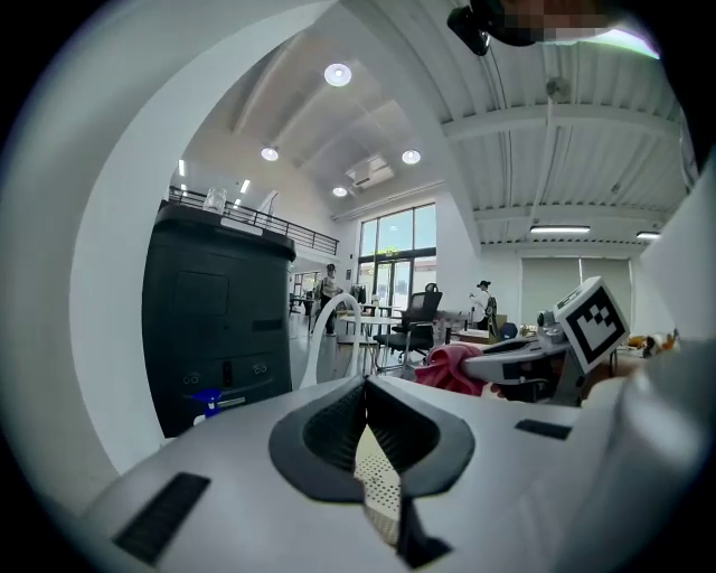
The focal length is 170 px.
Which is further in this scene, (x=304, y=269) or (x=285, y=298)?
(x=304, y=269)

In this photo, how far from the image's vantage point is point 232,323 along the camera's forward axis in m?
0.441

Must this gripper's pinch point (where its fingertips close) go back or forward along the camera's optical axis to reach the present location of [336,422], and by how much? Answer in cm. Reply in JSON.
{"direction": "back", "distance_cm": 4.3}

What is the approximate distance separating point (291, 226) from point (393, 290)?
4.282 meters

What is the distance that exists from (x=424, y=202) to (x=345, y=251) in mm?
3593

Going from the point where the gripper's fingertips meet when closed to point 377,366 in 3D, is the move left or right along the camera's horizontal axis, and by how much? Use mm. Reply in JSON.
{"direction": "right", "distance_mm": 190}

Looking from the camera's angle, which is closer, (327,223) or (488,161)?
(488,161)

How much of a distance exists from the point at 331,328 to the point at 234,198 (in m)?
5.046

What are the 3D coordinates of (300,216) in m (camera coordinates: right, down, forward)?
(-2.221, -2.721, 5.757)

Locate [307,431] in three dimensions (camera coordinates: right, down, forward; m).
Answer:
(-0.020, 0.052, 0.050)

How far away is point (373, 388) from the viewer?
9.0cm

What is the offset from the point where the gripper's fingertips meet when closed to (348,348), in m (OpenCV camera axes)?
(-0.117, 0.475, 1.363)

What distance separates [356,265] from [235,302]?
6274 millimetres

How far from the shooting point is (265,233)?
0.470 metres

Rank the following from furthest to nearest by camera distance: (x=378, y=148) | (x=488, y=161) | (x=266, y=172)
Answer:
(x=266, y=172) → (x=378, y=148) → (x=488, y=161)

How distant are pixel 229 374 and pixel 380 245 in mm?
6189

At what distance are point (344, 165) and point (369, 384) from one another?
6.184 m

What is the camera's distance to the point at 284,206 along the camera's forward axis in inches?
205.93

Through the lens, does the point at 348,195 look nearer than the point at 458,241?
No

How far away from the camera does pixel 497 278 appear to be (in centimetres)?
363.2

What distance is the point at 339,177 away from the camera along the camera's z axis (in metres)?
5.356

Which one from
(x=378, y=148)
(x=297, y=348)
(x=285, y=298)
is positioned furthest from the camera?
(x=378, y=148)

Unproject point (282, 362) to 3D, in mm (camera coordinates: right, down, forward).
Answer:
(-304, 281, 596)

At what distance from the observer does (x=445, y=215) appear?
447.4cm

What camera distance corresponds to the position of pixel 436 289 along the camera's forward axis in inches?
89.33

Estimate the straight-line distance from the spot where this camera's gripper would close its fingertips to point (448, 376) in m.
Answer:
0.146

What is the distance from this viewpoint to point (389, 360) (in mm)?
2305
